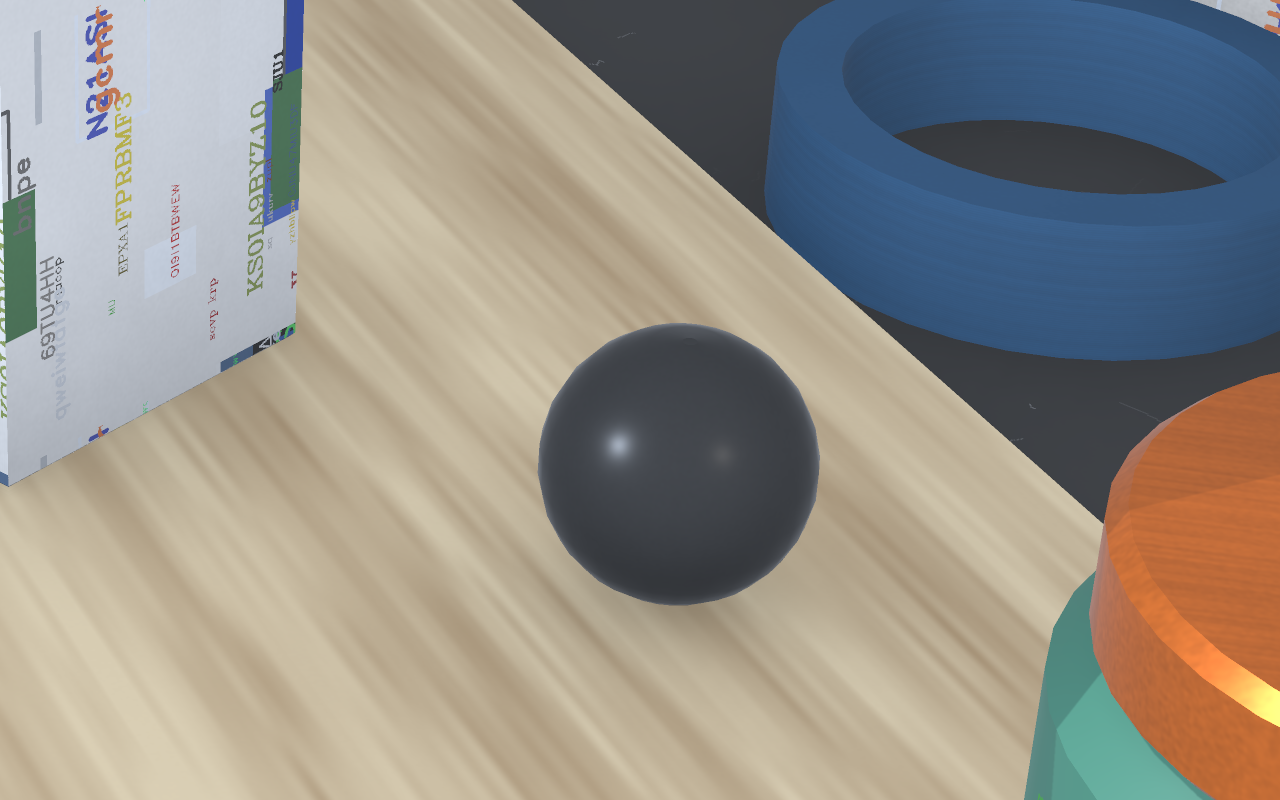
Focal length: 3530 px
The camera is separated from the ball at (678, 464) by 44.7 centimetres.
Measured in 3D, the distance from the ball at (678, 464) to the spot at pixel (48, 702) is 8.4 centimetres.
The depth of the spot at pixel (724, 282) is 55.0 centimetres.
Looking at the spot at pixel (1198, 241) and the spot at pixel (1202, 626), what sits nearer the lens is the spot at pixel (1202, 626).
The distance from the camera to the spot at pixel (48, 702) is 44.2 centimetres.
The direct distance between the spot at pixel (724, 282) and the spot at pixel (1013, 284) works out to 4.5 centimetres.
